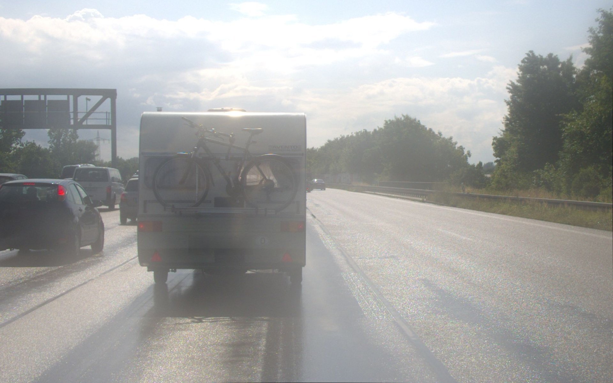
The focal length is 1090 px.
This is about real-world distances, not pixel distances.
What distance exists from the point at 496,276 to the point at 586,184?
31.4 m

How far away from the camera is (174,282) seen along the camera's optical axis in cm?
1368

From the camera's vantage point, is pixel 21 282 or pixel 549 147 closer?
pixel 21 282

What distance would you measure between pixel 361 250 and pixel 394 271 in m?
4.88

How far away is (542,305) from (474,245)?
11.8m

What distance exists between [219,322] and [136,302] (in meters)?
2.45

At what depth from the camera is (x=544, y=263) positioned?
19765mm

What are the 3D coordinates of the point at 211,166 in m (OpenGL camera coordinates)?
(-1.16, 0.27, -13.69)

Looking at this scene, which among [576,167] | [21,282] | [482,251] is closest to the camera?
[21,282]

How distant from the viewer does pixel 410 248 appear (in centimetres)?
2390

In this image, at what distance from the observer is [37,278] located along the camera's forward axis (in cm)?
1617

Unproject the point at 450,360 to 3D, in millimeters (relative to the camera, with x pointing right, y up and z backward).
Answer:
(1226, -1440, -9186)

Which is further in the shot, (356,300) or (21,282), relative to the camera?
(21,282)

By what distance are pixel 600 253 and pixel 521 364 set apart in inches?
556

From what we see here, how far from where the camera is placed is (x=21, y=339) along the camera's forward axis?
406 inches

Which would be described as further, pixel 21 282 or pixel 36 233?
pixel 36 233

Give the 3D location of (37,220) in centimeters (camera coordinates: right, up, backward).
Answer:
(-462, -57, -1896)

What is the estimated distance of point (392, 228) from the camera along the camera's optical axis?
32682mm

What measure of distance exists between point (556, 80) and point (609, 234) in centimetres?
3407

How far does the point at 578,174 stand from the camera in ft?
163

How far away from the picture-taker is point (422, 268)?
18418mm

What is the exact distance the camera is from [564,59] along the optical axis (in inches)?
2464

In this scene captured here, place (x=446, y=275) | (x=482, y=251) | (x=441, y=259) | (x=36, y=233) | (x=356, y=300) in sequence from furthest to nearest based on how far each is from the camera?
(x=482, y=251), (x=441, y=259), (x=36, y=233), (x=446, y=275), (x=356, y=300)
